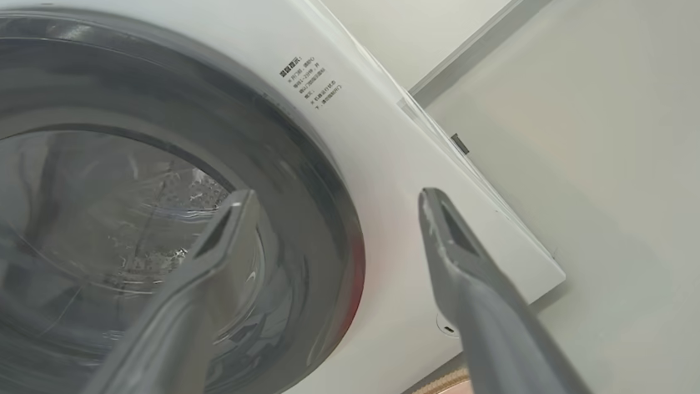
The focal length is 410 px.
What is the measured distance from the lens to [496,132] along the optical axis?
858 mm

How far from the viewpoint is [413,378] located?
609 mm

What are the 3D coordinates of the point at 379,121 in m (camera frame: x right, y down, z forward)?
(0.027, -0.072, 0.388)

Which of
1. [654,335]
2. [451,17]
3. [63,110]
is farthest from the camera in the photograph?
[451,17]

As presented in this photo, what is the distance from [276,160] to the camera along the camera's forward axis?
1.210 ft

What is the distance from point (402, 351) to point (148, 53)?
1.559ft

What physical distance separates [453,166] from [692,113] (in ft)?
1.347

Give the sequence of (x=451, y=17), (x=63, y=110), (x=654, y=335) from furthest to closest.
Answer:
1. (x=451, y=17)
2. (x=654, y=335)
3. (x=63, y=110)

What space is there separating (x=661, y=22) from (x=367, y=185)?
669 millimetres

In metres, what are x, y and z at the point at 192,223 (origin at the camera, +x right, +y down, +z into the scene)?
(-0.174, 0.029, 0.450)

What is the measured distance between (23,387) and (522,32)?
1.160 metres

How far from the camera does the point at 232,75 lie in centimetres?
32.5

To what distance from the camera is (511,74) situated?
938 mm

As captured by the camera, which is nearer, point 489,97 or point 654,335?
point 654,335

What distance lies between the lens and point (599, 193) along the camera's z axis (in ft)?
1.977

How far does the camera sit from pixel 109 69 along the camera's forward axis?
306 mm

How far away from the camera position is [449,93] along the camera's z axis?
1093 mm

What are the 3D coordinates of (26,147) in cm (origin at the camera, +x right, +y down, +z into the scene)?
(-28.4, -4.4, 35.3)

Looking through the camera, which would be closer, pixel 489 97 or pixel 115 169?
pixel 115 169

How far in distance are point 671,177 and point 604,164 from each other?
3.88 inches

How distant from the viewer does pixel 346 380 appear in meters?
0.584

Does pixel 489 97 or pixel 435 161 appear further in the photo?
pixel 489 97

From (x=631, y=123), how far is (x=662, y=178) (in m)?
0.126
